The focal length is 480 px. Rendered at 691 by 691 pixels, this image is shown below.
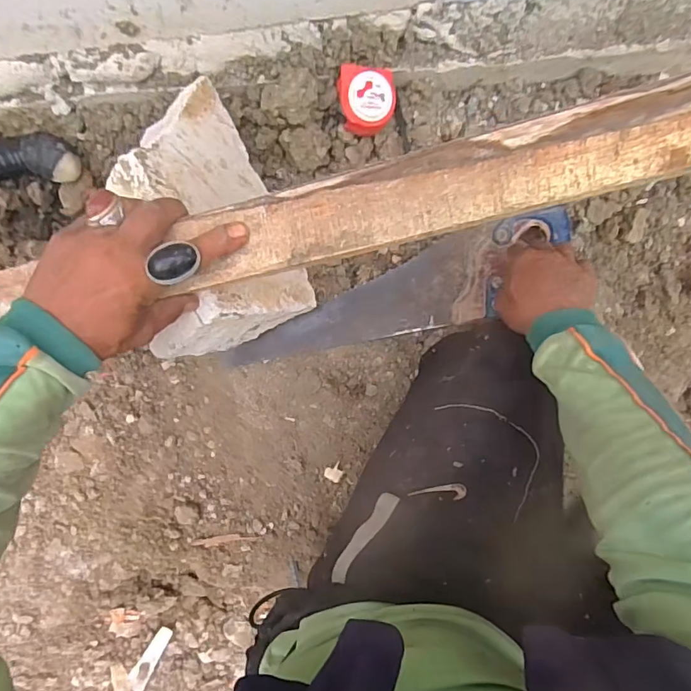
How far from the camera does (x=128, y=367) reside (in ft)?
2.199

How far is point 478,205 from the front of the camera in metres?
0.341

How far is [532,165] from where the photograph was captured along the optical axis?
0.332m

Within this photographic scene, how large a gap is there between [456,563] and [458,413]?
15.1 centimetres

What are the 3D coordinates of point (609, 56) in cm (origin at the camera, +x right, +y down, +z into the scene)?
(28.6, -30.6, 58.3)

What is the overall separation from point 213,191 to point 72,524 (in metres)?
0.547

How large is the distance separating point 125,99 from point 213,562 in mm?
633

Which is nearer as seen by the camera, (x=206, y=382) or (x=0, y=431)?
(x=0, y=431)

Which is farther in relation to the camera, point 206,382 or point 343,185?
point 206,382

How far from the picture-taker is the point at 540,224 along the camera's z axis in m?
0.627

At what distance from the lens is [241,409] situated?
65.6cm

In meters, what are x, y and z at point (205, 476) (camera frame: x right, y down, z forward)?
(-0.202, 0.191, 0.666)

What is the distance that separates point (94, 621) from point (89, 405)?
38.8cm

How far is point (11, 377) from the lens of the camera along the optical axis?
0.322 m

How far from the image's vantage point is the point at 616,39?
57.4cm

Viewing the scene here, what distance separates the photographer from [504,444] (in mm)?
471

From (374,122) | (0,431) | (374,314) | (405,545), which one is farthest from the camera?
(374,314)

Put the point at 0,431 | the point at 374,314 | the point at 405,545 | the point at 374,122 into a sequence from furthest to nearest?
the point at 374,314
the point at 374,122
the point at 405,545
the point at 0,431

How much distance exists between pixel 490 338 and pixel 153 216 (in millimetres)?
362

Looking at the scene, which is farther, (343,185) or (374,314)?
(374,314)

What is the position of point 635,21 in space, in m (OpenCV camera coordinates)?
(0.301, -0.329, 0.564)

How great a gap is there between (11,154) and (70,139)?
70mm

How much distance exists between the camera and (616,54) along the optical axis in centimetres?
58.0
